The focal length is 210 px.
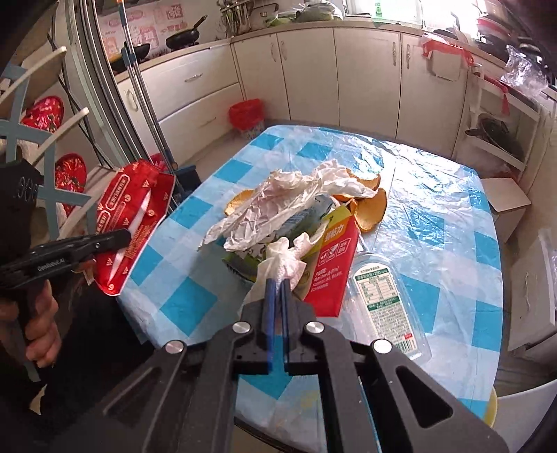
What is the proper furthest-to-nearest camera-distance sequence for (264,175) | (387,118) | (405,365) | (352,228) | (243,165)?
(387,118) → (243,165) → (264,175) → (352,228) → (405,365)

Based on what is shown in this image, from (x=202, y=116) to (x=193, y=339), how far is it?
1.377 meters

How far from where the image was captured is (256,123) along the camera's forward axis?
133.5cm

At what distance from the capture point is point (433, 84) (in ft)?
2.176

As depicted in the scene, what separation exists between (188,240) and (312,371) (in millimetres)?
263

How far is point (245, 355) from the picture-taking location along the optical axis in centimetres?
6.7

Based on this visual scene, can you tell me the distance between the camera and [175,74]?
875mm

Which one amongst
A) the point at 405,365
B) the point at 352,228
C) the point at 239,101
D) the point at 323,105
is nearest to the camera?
the point at 405,365

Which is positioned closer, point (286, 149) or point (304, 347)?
point (304, 347)

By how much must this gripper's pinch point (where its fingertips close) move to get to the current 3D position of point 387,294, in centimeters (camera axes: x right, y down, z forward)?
(8.0, 0.8, 1.1)

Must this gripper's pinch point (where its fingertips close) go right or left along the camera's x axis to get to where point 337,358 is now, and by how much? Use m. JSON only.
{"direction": "right", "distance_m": 0.018}

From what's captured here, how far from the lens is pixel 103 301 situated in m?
0.233

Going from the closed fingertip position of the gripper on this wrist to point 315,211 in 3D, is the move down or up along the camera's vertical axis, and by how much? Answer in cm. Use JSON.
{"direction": "up", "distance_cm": 5.8}

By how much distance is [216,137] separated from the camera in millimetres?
1358

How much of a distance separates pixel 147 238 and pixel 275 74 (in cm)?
142.8

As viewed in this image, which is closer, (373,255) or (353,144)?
(373,255)

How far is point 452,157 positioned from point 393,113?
42.6 cm

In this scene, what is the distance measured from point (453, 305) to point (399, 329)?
0.116m

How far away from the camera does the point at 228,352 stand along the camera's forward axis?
0.063 metres

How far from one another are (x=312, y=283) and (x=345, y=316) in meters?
0.036

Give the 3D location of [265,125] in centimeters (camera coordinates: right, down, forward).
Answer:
(-10.3, -83.3, 150.3)

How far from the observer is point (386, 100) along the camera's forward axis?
0.911 meters

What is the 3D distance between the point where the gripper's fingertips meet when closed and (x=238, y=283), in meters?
0.113

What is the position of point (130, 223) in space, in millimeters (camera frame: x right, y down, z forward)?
(-149, -10, 179)

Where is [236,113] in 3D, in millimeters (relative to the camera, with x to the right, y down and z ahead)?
(-282, -818, 1276)

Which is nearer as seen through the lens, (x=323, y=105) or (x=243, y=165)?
(x=243, y=165)

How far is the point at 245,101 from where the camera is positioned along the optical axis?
1.343 metres
